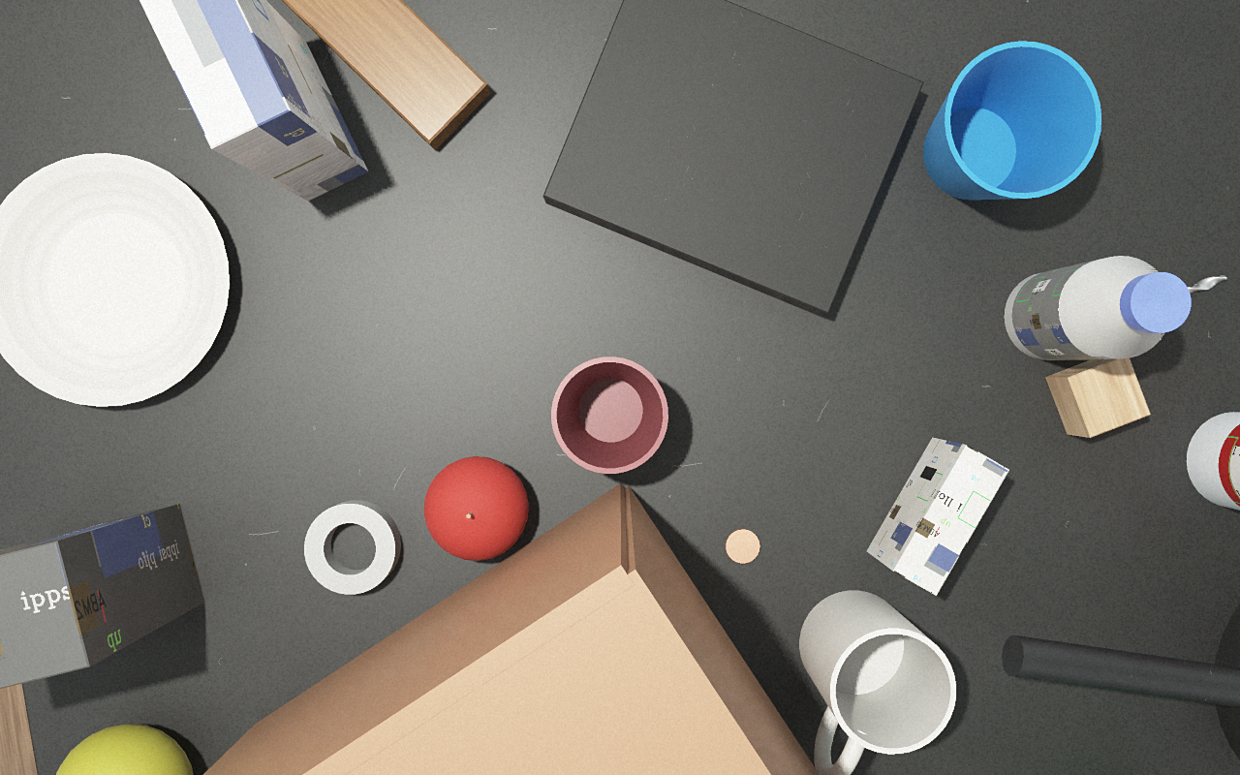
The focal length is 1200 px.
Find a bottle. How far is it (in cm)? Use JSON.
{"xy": [1096, 310], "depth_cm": 62.3}
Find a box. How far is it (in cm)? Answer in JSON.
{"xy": [733, 144], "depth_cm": 71.3}
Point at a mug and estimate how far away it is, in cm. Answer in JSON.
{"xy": [874, 680], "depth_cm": 74.7}
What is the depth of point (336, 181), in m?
0.732
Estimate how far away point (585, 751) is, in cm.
43.9
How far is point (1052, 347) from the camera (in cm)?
68.9
